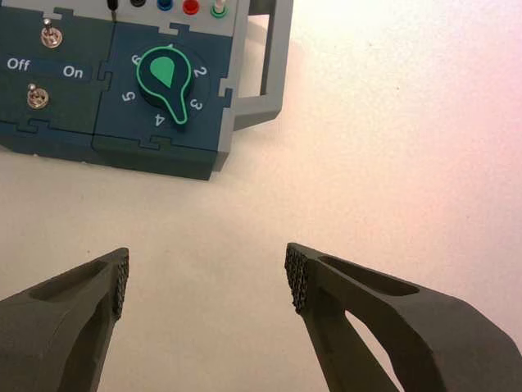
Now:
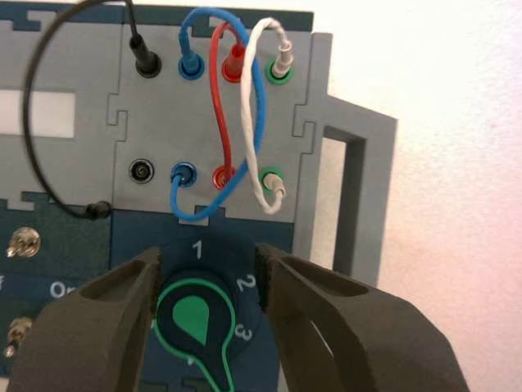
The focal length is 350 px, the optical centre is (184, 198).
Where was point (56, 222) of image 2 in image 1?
[74, 28]
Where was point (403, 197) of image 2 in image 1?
[314, 85]
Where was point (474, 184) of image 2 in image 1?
[361, 80]
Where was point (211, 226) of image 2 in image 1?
[180, 36]
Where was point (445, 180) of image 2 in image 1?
[341, 76]
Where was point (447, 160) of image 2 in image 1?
[342, 63]
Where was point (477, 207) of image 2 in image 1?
[363, 95]
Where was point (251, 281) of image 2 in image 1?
[203, 71]
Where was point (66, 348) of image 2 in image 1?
on the gripper
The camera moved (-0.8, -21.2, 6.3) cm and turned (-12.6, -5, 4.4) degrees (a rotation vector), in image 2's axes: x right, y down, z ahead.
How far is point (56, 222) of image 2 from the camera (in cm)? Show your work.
Same point in image 1: (74, 28)
Lens distortion: small
With the camera's turn undone = (74, 28) rotated by (12.6, 5, -4.4) degrees = (77, -64)
Shift in y = -64 - 222 = -286 px
Pixels from centre = -64 - 198 = -262 px
Depth = (focal length · move down - pixels from centre · move ahead) / shift = (350 · (-21.2) - (-262) · 6.3) / (-286) = (-7420 - (-1650.6)) / (-286) = -5769.4 / (-286) = 20.2 cm
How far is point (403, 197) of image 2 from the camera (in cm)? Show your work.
Same point in image 1: (314, 85)
Lens distortion: small
With the camera's turn undone = (314, 85) rotated by (12.6, 5, -4.4) degrees = (353, -28)
Shift in y = -28 - 197 = -225 px
Pixels from centre = -28 - 198 = -226 px
Depth = (focal length · move down - pixels from centre · move ahead) / shift = (350 · (-21.2) - (-226) · 6.3) / (-225) = (-7420 - (-1423.8)) / (-225) = -5996.2 / (-225) = 26.6 cm
